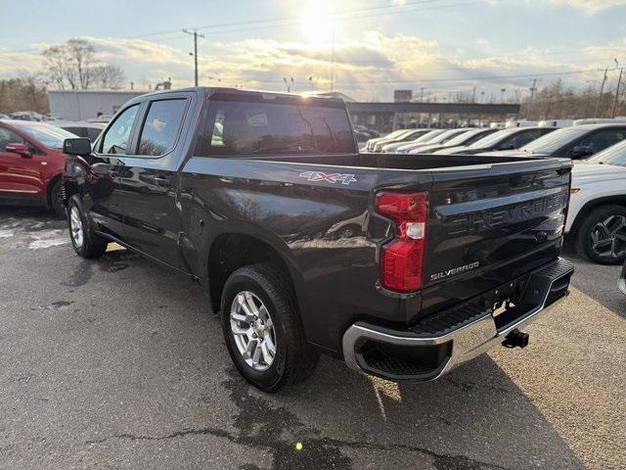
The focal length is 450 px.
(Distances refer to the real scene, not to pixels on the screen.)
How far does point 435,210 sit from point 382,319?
585 millimetres

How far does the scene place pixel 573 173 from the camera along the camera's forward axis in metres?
5.97

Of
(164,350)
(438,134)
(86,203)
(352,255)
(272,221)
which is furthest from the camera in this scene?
(438,134)

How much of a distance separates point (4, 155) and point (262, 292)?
24.4 ft

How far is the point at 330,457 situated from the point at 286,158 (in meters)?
2.24

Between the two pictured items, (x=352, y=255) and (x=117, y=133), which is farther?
(x=117, y=133)

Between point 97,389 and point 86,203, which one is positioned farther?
point 86,203

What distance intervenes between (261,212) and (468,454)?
1.78 m

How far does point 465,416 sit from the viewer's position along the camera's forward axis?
109 inches

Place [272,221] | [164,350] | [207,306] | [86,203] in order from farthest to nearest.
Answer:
[86,203], [207,306], [164,350], [272,221]

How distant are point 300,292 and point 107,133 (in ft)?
12.0

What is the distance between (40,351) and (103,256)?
2768mm

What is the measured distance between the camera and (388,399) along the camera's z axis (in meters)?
2.93

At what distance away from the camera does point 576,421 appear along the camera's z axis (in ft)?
8.87

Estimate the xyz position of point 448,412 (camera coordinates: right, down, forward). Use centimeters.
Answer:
(85, 111, 279)

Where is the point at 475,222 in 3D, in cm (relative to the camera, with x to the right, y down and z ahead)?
(84, -6, 232)

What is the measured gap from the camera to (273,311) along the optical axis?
2.70 meters

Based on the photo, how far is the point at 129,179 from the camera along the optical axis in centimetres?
420

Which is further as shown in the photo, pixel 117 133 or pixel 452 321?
pixel 117 133

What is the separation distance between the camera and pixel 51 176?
7832 millimetres

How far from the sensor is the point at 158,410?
2.77 meters

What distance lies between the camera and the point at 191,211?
3389mm

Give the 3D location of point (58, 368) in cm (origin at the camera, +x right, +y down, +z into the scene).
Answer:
(-185, 97, 325)
